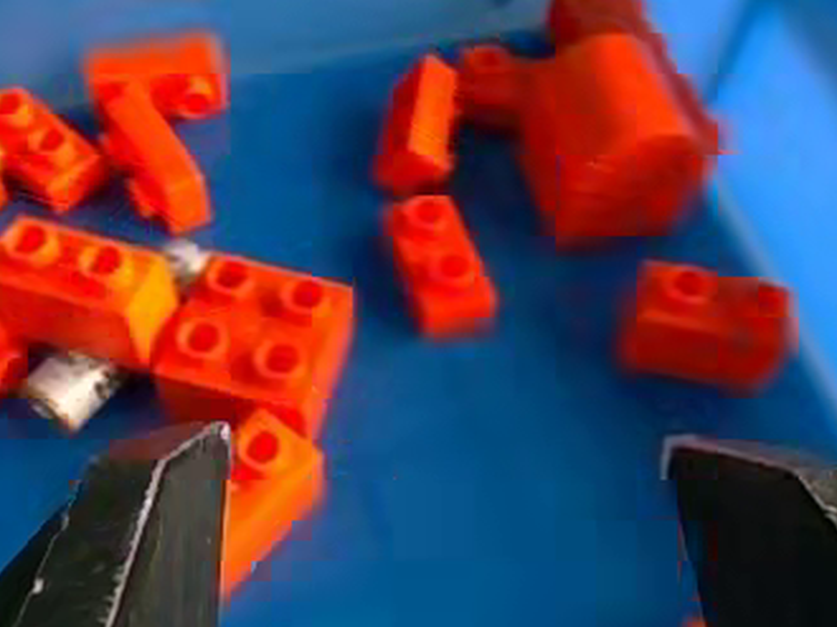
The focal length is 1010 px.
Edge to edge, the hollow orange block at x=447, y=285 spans 1.6 centimeters.
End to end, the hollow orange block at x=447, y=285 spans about 3.2 centimeters.
